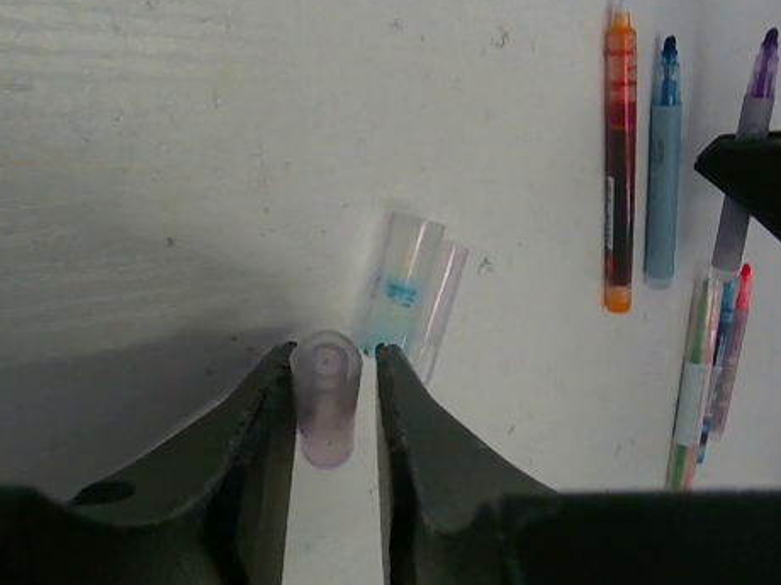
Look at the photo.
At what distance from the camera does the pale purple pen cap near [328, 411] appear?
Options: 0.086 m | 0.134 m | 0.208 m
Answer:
0.134 m
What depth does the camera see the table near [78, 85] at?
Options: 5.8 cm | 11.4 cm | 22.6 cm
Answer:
11.4 cm
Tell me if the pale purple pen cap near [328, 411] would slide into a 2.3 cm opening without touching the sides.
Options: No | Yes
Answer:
Yes
